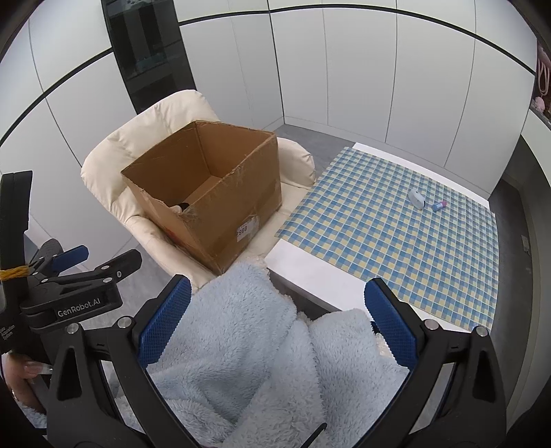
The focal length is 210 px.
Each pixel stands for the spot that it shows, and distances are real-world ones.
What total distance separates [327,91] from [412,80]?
61.8cm

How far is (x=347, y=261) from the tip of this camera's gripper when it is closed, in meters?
0.323

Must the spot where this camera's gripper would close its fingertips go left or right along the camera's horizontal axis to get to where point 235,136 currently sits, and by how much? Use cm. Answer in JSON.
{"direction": "left", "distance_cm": 10.7}

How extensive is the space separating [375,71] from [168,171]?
1257 millimetres

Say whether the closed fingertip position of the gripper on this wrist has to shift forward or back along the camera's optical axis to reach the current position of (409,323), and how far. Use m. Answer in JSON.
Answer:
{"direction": "back", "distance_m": 0.064}

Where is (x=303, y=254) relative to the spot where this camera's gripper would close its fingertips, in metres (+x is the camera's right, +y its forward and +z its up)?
(0.054, 0.308, -0.040)

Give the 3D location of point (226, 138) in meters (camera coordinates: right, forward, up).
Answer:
(-0.136, 0.538, 0.215)

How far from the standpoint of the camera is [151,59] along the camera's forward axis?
2.216ft

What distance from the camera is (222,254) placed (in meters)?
0.440

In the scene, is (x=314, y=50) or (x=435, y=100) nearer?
(x=435, y=100)

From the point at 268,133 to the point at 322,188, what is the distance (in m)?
0.205

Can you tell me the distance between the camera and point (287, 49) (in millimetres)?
1187

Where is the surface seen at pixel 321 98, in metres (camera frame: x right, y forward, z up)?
(0.331, 1.357, 0.877)

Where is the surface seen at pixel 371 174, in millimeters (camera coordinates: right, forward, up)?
(275, 566, 125)

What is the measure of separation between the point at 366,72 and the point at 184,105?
109.4 centimetres

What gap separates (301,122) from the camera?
64.68 inches

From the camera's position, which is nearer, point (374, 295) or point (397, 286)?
point (374, 295)

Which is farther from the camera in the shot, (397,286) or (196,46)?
(196,46)

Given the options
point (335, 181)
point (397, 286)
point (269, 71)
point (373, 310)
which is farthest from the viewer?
point (269, 71)

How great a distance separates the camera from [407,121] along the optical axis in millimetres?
1067

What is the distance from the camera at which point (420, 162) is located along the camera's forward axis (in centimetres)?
119.0

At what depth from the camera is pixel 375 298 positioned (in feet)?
0.305

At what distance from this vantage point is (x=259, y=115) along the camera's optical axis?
1.484 m

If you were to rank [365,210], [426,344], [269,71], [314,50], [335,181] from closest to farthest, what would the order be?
[426,344] < [365,210] < [335,181] < [314,50] < [269,71]

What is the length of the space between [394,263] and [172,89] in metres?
1.195

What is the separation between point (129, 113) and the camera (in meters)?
0.742

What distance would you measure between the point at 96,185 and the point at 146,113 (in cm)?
29.0
